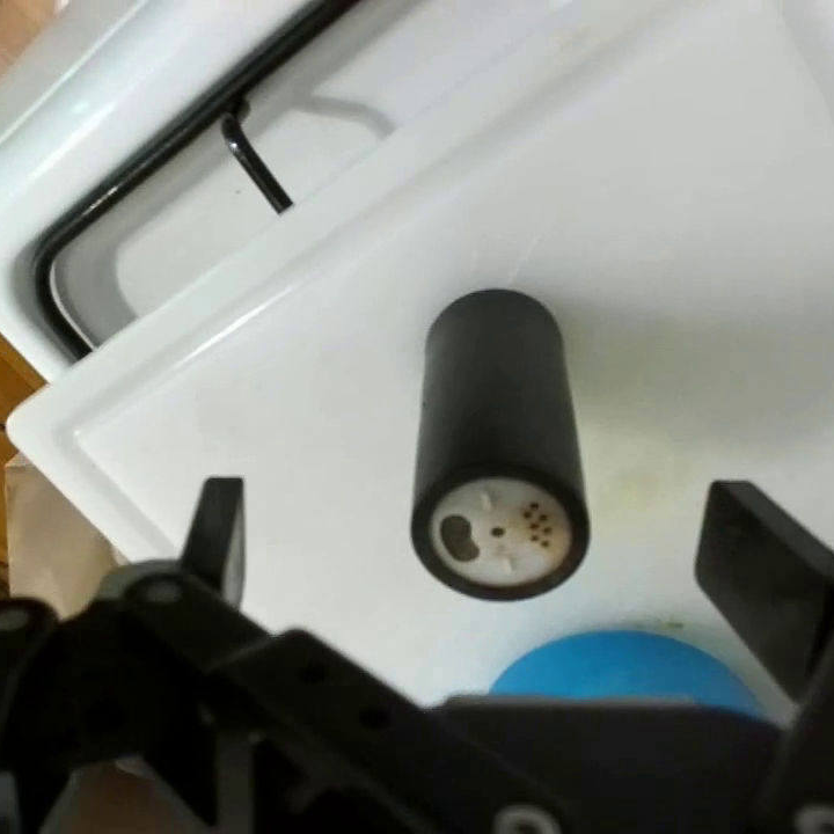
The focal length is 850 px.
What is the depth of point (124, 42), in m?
0.28
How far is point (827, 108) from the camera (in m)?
0.22
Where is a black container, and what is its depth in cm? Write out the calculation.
Position in the image: (502, 528)
Edge pixels: (418, 444), (578, 444)
Apparent size = 578 - 418 = 160 px
Actual size ≈ 3.6 cm
Distance from the camera = focal length * actual size / apparent size = 850 * 3.6 / 160 = 19.1 cm
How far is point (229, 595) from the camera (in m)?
0.13
